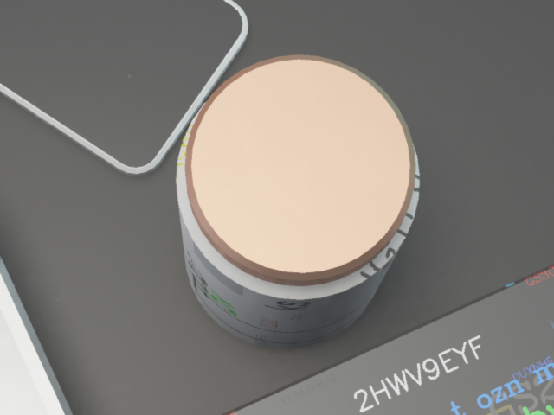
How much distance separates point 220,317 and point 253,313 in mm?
58

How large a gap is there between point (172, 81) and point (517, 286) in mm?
303

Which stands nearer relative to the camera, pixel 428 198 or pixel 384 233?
pixel 384 233

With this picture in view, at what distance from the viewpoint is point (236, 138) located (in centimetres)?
55.0

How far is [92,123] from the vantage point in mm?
698

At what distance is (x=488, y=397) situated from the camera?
416mm

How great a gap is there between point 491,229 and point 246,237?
182mm

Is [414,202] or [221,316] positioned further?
[221,316]

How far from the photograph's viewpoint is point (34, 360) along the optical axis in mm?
622

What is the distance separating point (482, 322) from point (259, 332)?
0.775 ft

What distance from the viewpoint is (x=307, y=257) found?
0.544 meters

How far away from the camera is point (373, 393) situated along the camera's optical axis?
416 mm

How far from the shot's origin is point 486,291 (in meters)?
0.698

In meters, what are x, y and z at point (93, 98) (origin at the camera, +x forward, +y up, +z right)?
(0.700, 0.041, -0.068)

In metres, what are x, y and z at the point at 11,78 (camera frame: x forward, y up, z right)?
(0.700, 0.048, -0.099)

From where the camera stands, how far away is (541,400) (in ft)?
1.367

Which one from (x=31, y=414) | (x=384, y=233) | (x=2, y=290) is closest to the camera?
(x=384, y=233)
